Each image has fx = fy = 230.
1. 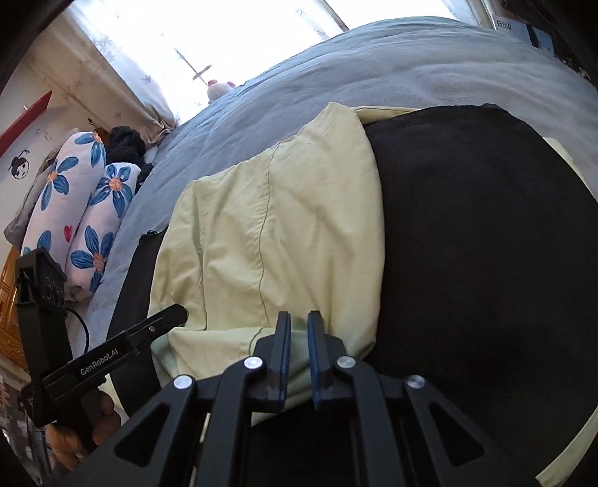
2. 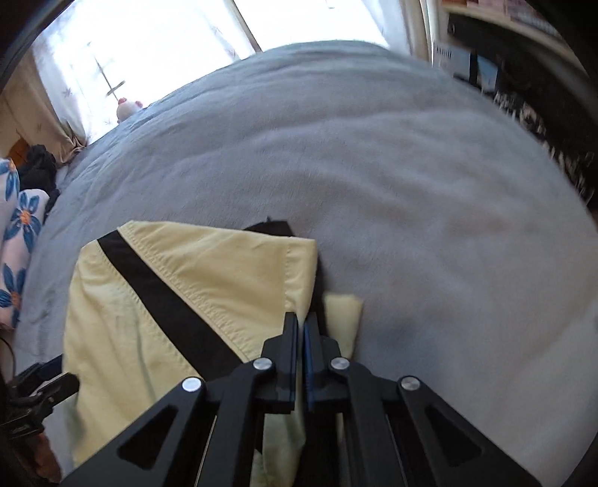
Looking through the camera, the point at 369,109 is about 26.9 cm away.
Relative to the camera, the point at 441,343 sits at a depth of 12.3 cm.
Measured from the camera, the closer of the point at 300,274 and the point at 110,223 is the point at 300,274.
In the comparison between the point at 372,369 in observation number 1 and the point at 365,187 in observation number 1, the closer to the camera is the point at 372,369 in observation number 1.
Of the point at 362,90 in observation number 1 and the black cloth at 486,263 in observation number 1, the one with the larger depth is the point at 362,90 in observation number 1.
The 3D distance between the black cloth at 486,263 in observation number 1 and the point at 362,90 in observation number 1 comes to 29.6 cm.
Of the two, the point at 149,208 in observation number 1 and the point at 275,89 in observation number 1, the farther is the point at 149,208 in observation number 1.
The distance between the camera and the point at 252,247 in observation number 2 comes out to 14.6 cm.
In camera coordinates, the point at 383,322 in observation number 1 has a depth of 10.4 cm.
